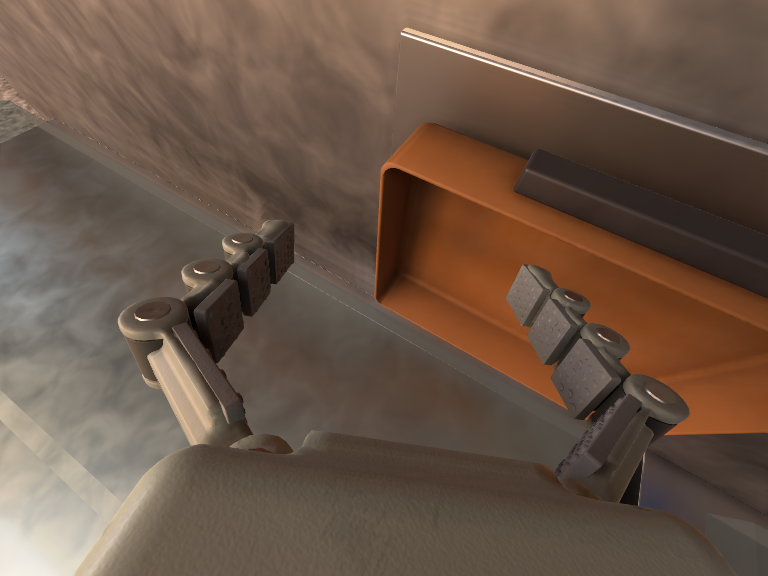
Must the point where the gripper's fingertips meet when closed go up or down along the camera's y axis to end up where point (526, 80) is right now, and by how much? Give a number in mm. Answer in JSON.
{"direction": "up", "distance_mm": 98}

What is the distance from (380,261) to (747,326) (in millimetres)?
237

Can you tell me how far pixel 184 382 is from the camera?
2.62 inches

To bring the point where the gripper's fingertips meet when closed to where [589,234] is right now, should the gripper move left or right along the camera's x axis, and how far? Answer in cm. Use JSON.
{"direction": "right", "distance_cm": 8.7}

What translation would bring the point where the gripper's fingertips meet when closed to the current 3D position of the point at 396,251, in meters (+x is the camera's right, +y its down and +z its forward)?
(0.001, -0.023, 0.133)

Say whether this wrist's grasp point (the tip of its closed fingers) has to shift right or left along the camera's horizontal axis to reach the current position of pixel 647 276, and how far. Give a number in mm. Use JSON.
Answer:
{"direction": "right", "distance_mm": 107}

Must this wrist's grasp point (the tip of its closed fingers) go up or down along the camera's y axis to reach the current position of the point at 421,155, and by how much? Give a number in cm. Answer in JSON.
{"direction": "up", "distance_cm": 6.0}

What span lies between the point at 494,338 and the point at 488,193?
0.191 metres

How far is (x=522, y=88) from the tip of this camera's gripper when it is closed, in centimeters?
11.7

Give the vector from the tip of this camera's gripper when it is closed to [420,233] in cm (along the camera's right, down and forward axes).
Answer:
(2.2, -3.6, 11.1)

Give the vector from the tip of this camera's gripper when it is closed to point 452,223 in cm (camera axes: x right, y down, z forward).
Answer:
(4.4, -3.9, 8.1)

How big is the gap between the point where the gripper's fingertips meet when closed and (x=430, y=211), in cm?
10.0

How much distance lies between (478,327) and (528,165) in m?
0.196

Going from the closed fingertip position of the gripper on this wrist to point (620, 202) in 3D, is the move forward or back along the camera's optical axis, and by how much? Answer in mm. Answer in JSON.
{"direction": "back", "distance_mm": 22}

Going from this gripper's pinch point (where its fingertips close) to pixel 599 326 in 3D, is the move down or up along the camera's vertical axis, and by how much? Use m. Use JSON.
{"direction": "down", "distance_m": 0.028}

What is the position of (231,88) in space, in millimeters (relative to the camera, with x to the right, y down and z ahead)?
(-154, -202, 288)

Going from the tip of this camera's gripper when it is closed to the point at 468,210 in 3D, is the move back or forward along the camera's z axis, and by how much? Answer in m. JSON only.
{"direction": "forward", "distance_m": 0.063}

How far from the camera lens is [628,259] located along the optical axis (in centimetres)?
13.1

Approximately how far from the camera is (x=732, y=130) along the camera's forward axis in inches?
5.26

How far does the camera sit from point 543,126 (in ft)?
0.542
